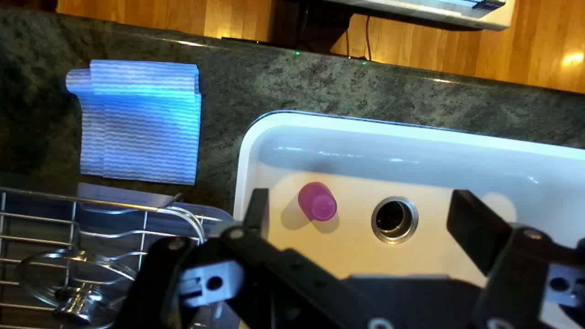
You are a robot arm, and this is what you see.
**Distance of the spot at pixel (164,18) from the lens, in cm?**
119.0

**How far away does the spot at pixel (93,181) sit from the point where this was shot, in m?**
0.470

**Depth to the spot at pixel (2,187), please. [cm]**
36.7

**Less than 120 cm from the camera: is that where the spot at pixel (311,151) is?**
Yes

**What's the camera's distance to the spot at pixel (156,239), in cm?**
42.9

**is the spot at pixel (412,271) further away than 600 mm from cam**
Yes

